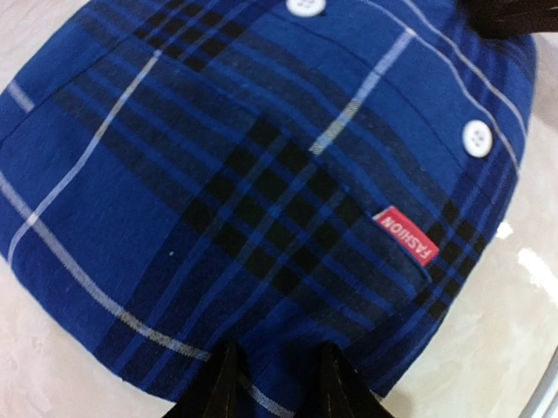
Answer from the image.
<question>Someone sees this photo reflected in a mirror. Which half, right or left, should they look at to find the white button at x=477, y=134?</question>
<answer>Left</answer>
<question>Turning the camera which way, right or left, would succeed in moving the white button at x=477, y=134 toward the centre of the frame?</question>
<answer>Right</answer>
